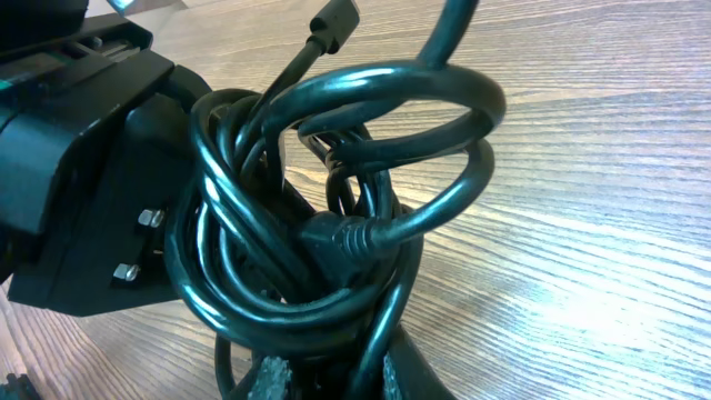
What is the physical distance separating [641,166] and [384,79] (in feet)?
0.91

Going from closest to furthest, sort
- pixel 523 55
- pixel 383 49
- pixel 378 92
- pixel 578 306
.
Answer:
pixel 378 92, pixel 578 306, pixel 523 55, pixel 383 49

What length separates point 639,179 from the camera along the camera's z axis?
0.833 feet

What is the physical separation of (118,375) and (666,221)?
1.731 ft

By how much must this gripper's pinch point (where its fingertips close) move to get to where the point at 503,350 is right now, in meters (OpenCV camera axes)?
(0.103, 0.068, 0.147)

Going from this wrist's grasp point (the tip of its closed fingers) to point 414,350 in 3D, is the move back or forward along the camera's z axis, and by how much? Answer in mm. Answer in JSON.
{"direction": "back", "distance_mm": 23}

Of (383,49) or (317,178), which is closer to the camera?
(317,178)

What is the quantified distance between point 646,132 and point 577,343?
0.544 feet

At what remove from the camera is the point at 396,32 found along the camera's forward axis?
45.8 centimetres

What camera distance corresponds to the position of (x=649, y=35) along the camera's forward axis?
30.2 cm

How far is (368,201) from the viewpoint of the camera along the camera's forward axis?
9.6cm

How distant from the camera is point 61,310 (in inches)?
3.80

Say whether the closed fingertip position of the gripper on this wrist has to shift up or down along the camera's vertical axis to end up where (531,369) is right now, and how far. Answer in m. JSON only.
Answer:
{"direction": "down", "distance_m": 0.076}

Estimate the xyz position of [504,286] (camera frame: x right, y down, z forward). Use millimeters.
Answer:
(111, 64, 261)

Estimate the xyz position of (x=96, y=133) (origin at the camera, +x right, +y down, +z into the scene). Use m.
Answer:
(-0.049, -0.012, 0.068)

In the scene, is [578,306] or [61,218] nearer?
[61,218]

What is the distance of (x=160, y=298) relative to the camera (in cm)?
10.9

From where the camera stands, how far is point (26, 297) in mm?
90

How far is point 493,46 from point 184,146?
375 mm

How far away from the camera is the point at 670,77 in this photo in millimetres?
277

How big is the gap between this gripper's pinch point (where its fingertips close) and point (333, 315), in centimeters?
2.2

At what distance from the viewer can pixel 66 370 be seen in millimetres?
442

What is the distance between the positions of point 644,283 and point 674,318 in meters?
0.02

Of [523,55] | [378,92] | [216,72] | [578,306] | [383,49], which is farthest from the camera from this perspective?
[216,72]

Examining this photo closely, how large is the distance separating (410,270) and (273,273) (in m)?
0.03

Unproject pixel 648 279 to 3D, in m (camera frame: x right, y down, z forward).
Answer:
(0.187, 0.051, 0.225)

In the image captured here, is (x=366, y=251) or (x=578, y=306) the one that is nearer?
(x=366, y=251)
